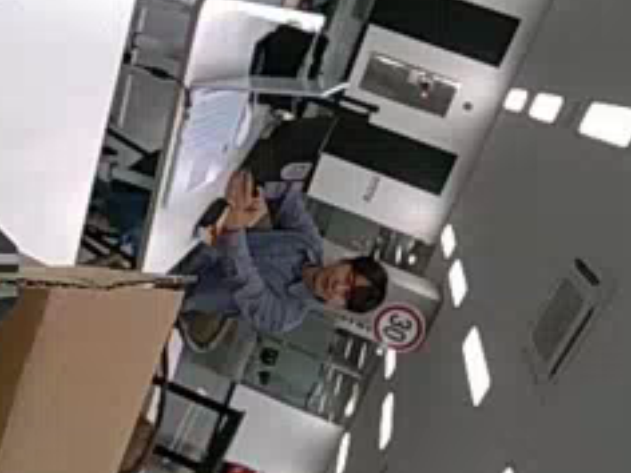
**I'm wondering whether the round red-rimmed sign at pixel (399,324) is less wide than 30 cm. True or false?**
false

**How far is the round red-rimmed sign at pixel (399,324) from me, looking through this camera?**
Depth: 4969 mm.

